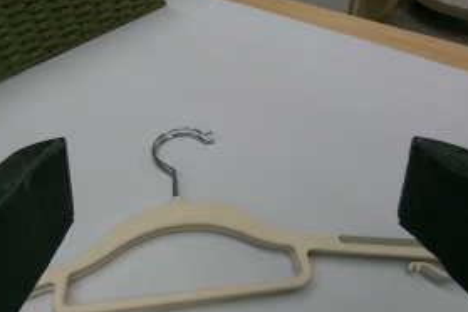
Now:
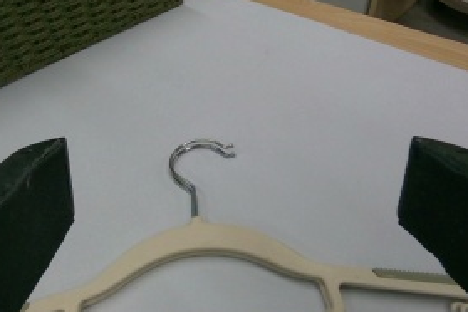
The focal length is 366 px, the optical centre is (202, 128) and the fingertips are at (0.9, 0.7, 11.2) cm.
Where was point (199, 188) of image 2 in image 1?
[180, 172]
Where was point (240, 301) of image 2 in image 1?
[217, 269]
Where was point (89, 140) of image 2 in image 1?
[76, 131]
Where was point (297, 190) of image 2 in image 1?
[273, 171]
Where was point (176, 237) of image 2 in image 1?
[158, 215]
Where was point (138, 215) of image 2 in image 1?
[122, 197]
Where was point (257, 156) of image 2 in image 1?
[237, 143]
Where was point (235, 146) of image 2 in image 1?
[214, 133]
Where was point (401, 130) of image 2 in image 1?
[378, 119]
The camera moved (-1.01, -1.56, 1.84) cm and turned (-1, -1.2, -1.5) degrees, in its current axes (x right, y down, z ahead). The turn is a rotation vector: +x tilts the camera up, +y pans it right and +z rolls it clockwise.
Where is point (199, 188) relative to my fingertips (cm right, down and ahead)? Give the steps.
Match in image 1: (180, 172)
Lens distortion: small
With the camera's turn undone = (180, 172) rotated by (1, 1.2, 1.5) degrees = (187, 165)
Shift in y = 165 - 188 = -23 px
Pixels from centre = 165 - 128 = 37 px
Depth = (focal length · move down - pixels from centre · move ahead) / shift = (366 · (-1.56) - 37 · 1.84) / (-23) = (-570.96 - 68.08) / (-23) = -639.04 / (-23) = 27.8 cm
Right of the camera = (x - centre x) · depth / focal length = (199 - 202) · 27.8 / 366 = -0.2 cm
Down from the camera = (y - centre y) · depth / focal length = (188 - 128) · 27.8 / 366 = 4.6 cm
Offset = (right, down, depth) - fingertips = (-0.2, 4.6, 27.8) - (0.9, 0.7, 11.2) = (-1.1, 3.9, 16.6) cm
Would closing now pinch that exact spot? no
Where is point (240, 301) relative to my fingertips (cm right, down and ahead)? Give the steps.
Match in image 1: (217, 269)
Lens distortion: small
With the camera's turn undone = (217, 269) rotated by (1, 1.2, 1.5) degrees = (221, 262)
Shift in y = 262 - 301 = -39 px
Pixels from centre = 262 - 128 = 134 px
Depth = (focal length · move down - pixels from centre · move ahead) / shift = (366 · (-1.56) - 134 · 1.84) / (-39) = (-570.96 - 246.56) / (-39) = -817.52 / (-39) = 21.0 cm
Right of the camera = (x - centre x) · depth / focal length = (240 - 202) · 21.0 / 366 = 2.2 cm
Down from the camera = (y - centre y) · depth / focal length = (301 - 128) · 21.0 / 366 = 9.9 cm
Offset = (right, down, depth) - fingertips = (2.2, 9.9, 21.0) - (0.9, 0.7, 11.2) = (1.3, 9.2, 9.8) cm
Would closing now pinch that exact spot? no
